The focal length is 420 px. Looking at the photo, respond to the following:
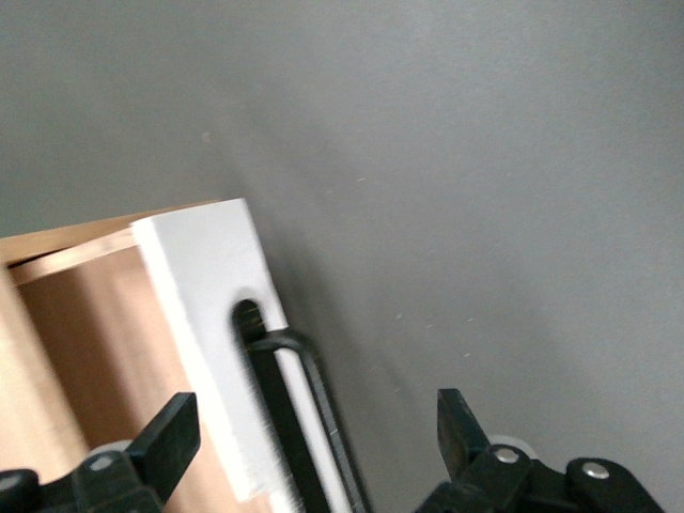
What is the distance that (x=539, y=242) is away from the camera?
312 mm

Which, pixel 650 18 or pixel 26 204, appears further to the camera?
pixel 26 204

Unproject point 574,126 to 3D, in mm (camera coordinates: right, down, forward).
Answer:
(160, -94, 286)

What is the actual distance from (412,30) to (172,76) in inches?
8.35

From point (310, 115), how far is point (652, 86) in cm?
24.0

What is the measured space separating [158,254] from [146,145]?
0.26 metres

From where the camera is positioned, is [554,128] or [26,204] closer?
[554,128]

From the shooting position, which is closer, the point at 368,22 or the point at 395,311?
the point at 368,22

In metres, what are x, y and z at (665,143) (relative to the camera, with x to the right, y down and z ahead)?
(0.214, -0.078, 0.274)

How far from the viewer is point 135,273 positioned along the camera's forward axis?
0.27 metres

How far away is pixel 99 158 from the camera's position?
1.343 feet

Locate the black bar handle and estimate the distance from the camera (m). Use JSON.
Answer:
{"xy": [331, 423], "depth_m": 0.215}

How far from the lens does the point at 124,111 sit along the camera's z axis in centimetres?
38.8

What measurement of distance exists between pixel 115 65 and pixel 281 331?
0.32 m

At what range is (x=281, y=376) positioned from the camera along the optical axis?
0.21 metres

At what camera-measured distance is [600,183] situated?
29.1cm

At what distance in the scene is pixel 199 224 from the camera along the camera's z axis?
20.9cm

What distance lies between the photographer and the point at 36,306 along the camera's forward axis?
0.26 m
